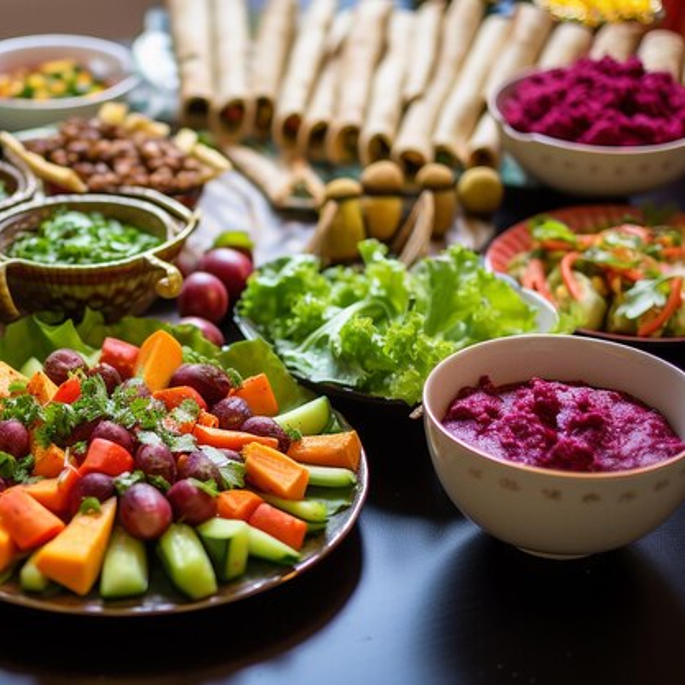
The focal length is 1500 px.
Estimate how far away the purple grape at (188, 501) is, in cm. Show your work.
Edge pixels: (166, 496), (216, 496)
Physical size ≈ 2.3 cm
Size in pixels = 216 − 166 = 50 px
Distance = focal length × physical size / size in pixels = 1500 × 2.3 / 50 = 69.0 cm
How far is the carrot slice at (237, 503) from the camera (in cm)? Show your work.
Edge pixels: (217, 497), (264, 501)
Physical size ≈ 2.3 cm
Size in pixels = √((264 − 217)² + (501 − 497)²) = 47 px
Distance = focal length × physical size / size in pixels = 1500 × 2.3 / 47 = 73.4 cm
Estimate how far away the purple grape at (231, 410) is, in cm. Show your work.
Edge pixels: (218, 426), (249, 407)
Physical size ≈ 1.9 cm
Size in pixels = √((249 − 218)² + (426 − 407)²) = 36 px
Distance = focal length × physical size / size in pixels = 1500 × 1.9 / 36 = 79.2 cm
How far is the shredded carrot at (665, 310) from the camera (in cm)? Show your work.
Edge pixels: (682, 277), (641, 337)
Physical size ≈ 4.4 cm
Size in pixels = √((682 − 641)² + (337 − 277)²) = 73 px
Distance = focal length × physical size / size in pixels = 1500 × 4.4 / 73 = 90.4 cm
